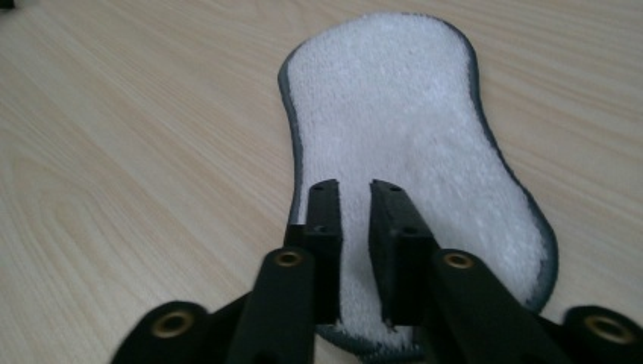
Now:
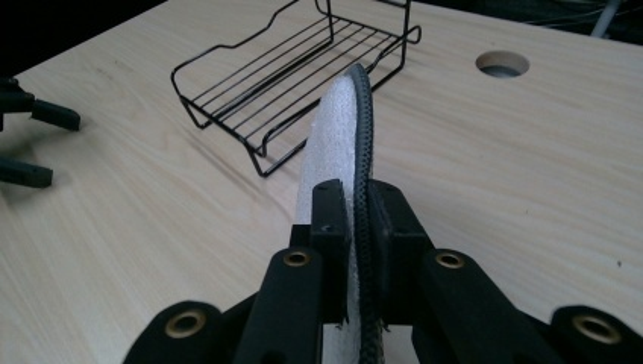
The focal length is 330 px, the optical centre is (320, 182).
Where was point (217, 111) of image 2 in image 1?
out of view
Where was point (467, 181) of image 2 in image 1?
out of view
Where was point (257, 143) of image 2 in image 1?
out of view
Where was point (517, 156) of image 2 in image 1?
out of view
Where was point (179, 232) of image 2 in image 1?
[175, 33]
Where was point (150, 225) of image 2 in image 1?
[140, 30]
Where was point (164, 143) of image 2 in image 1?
out of view
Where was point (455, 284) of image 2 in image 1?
on the gripper
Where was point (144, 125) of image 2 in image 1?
out of view
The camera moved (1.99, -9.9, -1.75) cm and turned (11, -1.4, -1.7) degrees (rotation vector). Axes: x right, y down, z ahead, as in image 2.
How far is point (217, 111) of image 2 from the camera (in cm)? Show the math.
Same point in image 1: out of view, so can't triangulate
Depth by eye: about 34.8 cm
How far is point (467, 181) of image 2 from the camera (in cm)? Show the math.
Same point in image 1: out of view, so can't triangulate
Depth by eye: about 24.6 cm
